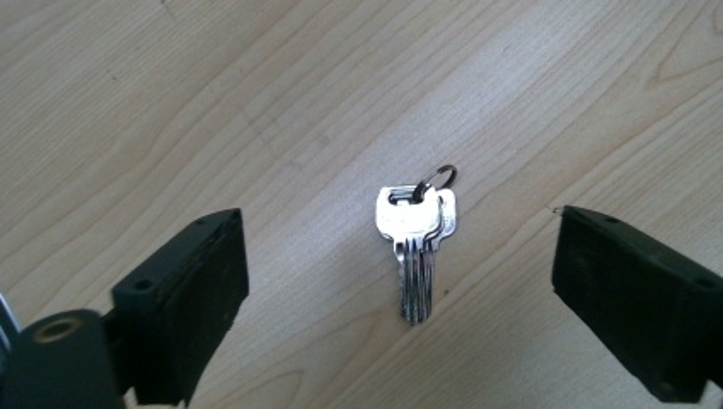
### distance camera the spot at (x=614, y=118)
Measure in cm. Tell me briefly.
Measured from the camera, the spot at (x=614, y=118) is 14 cm away.

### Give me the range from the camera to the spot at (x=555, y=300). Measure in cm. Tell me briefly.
Relative to the camera, the spot at (x=555, y=300) sits at a depth of 14 cm.

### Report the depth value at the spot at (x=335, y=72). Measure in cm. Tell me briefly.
Measured from the camera, the spot at (x=335, y=72) is 16 cm away.

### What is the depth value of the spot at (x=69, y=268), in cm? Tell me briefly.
From the lens, the spot at (x=69, y=268) is about 17 cm away.

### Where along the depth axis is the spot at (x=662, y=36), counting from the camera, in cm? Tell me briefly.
From the lens, the spot at (x=662, y=36) is about 14 cm away.

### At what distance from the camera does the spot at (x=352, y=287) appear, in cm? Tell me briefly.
The distance between the lens and the spot at (x=352, y=287) is 15 cm.

